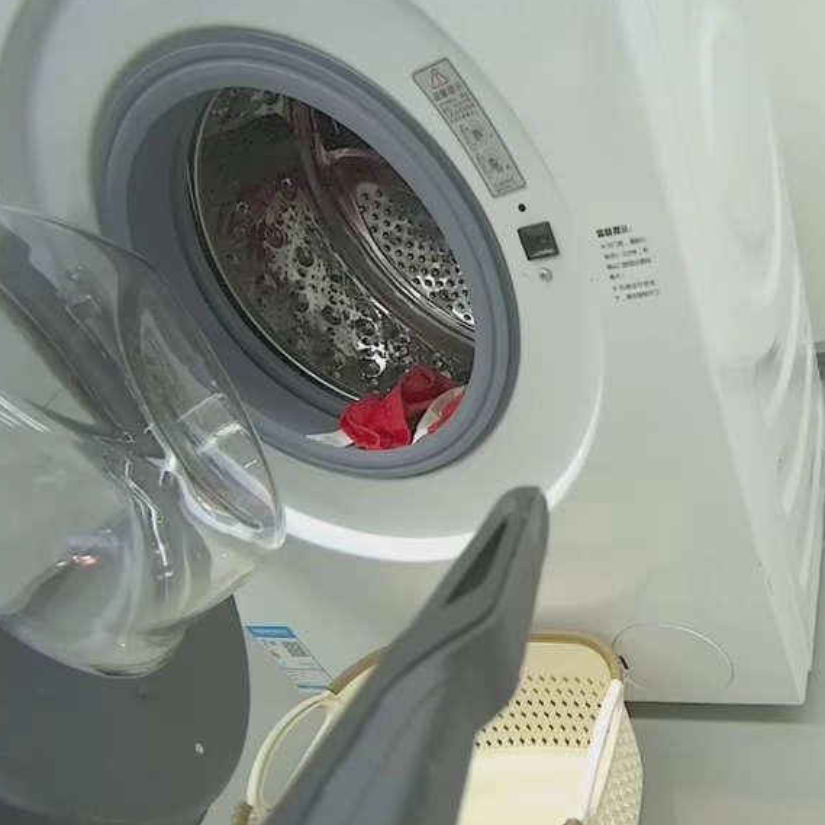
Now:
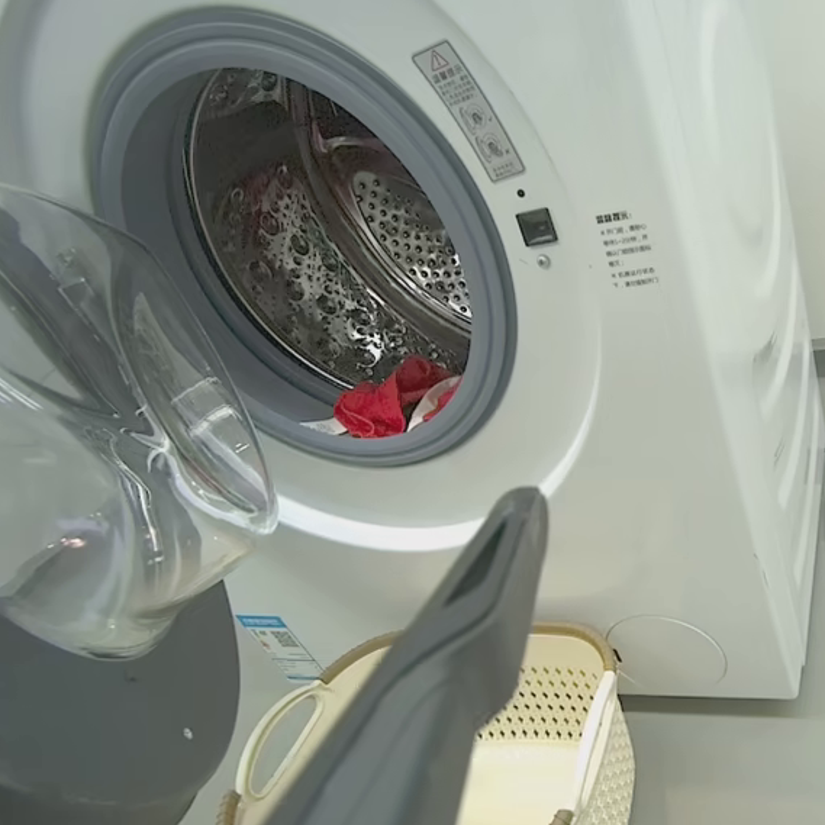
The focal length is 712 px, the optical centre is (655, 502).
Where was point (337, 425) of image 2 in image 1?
[343, 437]
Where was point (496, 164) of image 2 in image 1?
[497, 179]
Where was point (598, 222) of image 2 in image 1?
[598, 236]
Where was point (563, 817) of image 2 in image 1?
out of view
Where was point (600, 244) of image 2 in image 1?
[601, 257]
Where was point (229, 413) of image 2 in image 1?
[237, 429]
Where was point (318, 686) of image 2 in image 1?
[327, 696]
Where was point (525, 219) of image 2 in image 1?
[526, 233]
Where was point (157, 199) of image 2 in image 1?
[162, 217]
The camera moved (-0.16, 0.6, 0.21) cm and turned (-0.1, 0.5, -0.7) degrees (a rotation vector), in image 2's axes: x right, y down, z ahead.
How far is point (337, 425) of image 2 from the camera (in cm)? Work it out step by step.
In image 1: (343, 437)
Lens distortion: small
Without the rotation = (343, 437) rotated by (0.1, -0.5, 0.7) degrees = (336, 432)
Parallax in y = 432 − 425 = 7 px, too small to triangulate
Depth ≈ 60.6 cm
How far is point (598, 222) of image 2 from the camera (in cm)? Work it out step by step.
In image 1: (598, 236)
Lens distortion: small
Without the rotation = (598, 236) rotated by (0.1, -0.5, 0.7) degrees = (595, 234)
Parallax in y = 234 − 222 = 12 px
Pixels from centre = 234 − 502 = -268 px
Depth = (focal length × move down − pixels from centre × move ahead) ÷ parallax = (712 × 0.6 − (-268) × 0.21) ÷ 12 = (427.2 − (-56.28)) ÷ 12 = 483.48 ÷ 12 = 40.3 cm
